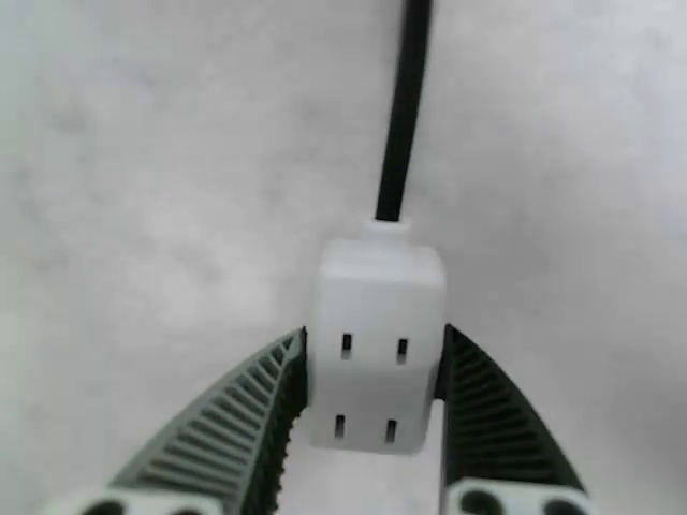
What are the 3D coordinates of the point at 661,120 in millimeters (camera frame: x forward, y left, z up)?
(96, -64, 26)

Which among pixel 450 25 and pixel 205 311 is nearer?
pixel 450 25

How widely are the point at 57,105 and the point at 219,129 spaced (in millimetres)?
31

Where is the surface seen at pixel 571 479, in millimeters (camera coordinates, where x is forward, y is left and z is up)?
(80, -39, -37)

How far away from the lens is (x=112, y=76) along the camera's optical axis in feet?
0.30

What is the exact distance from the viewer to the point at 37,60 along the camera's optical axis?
0.09m

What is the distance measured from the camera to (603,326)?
11.8 centimetres

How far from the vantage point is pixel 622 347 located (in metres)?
0.12

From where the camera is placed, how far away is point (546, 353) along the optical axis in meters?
0.12

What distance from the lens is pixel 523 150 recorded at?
9.8 centimetres

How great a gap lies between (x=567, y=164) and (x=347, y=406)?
70 mm

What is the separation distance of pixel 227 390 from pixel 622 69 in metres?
0.10

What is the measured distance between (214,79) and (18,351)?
3.34 inches

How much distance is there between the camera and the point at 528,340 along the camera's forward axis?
0.392 feet

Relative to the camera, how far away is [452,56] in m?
0.09

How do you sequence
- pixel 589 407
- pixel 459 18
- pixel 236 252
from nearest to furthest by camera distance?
pixel 459 18 < pixel 236 252 < pixel 589 407

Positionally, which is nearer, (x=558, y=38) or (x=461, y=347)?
(x=558, y=38)

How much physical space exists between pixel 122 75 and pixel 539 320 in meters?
0.10

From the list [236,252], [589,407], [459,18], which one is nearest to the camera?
[459,18]

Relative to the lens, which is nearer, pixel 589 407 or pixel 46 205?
pixel 46 205

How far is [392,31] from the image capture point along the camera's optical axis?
0.09 metres

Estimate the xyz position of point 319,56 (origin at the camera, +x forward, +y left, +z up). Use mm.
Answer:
(89, 2, 36)
